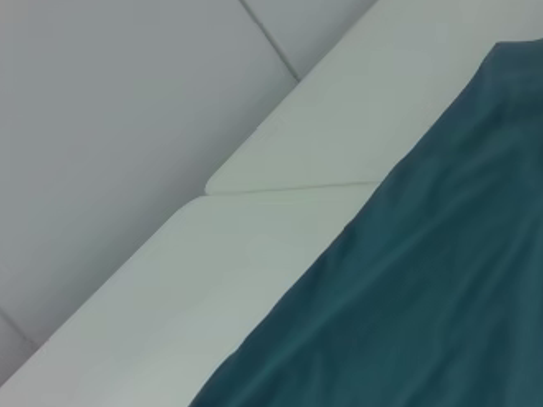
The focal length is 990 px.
Compute the depth of the surface at (507, 55) in camera coordinates. (Unit: millimetres) Tell me briefly. The distance between the lens and the surface at (507, 55) is 753mm.
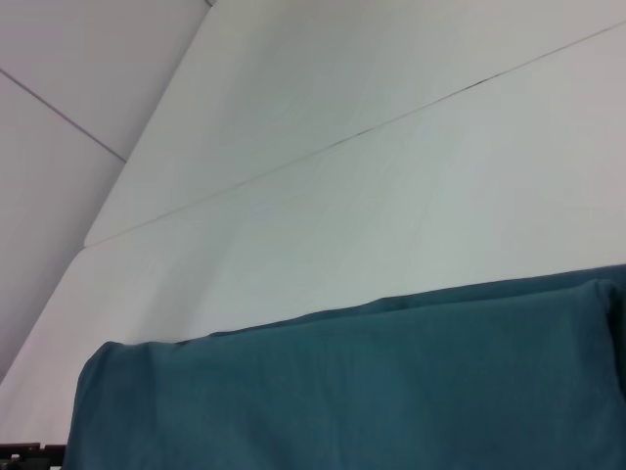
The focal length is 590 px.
Compute the depth of the shirt at (372, 393) in camera coordinates. (Unit: millimetres) Tell me briefly. The distance between the lens and the shirt at (372, 393) is 325mm.
